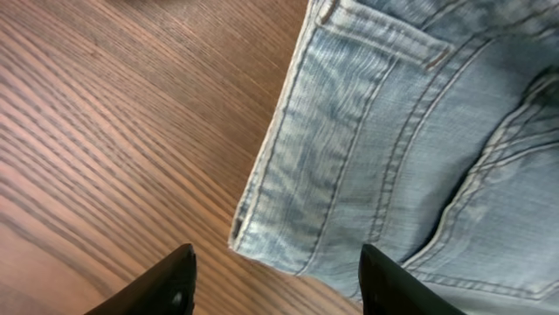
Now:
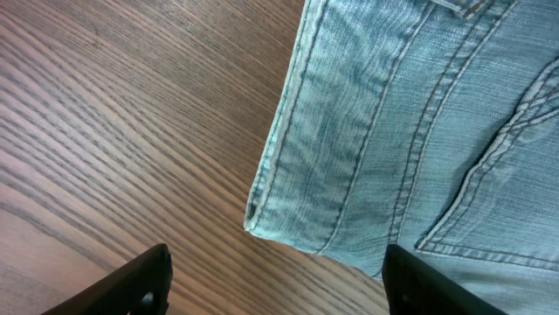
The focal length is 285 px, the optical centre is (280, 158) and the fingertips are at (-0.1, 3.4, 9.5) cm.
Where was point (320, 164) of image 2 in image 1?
[299, 191]
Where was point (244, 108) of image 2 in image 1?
[237, 124]
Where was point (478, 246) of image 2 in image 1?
[451, 275]
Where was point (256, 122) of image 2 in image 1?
[247, 140]
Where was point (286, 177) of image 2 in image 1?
[269, 202]
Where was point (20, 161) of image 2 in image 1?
[6, 164]
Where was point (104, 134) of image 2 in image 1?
[95, 142]
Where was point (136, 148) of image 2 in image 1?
[127, 157]
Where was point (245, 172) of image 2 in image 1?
[234, 187]
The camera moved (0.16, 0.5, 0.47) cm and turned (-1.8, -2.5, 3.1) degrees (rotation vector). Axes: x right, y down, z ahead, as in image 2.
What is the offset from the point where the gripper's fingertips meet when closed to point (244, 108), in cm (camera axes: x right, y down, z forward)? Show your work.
Same point in image 1: (237, 124)
Lens distortion: small
Corrected for the turn = (237, 124) rotated by (1.8, 2.5, -3.1) degrees = (247, 117)
Parallax in y = 117 − 108 = 9 px, too small to triangulate
Depth ≈ 16.4 cm
Right of the camera = (x − centre x) × depth / focal length = (244 − 280) × 16.4 / 285 = -2.1 cm
Down from the camera = (y − centre y) × depth / focal length = (108 − 158) × 16.4 / 285 = -2.9 cm
From the fingertips = (right, down, depth) − fingertips = (-2.1, -2.9, 16.4) − (-0.1, 3.4, 9.5) = (-2.0, -6.3, 6.9) cm
If I closed now, would that point be between the fingertips? no
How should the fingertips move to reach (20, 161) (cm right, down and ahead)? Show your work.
Same point in image 1: (6, 164)
Lens distortion: small
Corrected for the turn = (6, 164) rotated by (1.8, 2.5, -3.1) degrees = (30, 169)
Parallax in x = 30 − 20 = 10 px
Pixels from centre = 30 − 280 = -250 px
Depth = (focal length × move right − pixels from centre × move ahead) / parallax = (285 × 0.16 − (-250) × 0.47) / 10 = (45.6 − (-117.5)) / 10 = 163.1 / 10 = 16.3 cm
Right of the camera ≈ -15.1 cm
Down from the camera ≈ 0.2 cm
From the fingertips = (right, down, depth) − fingertips = (-15.1, 0.2, 16.3) − (-0.1, 3.4, 9.5) = (-15.0, -3.2, 6.8) cm
If I closed now, would that point be between the fingertips? no
